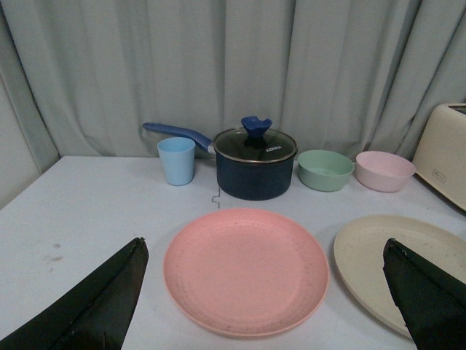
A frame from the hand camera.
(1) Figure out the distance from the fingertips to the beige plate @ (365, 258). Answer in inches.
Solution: 15.7
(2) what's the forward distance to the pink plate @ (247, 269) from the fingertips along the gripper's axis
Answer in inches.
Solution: 8.9
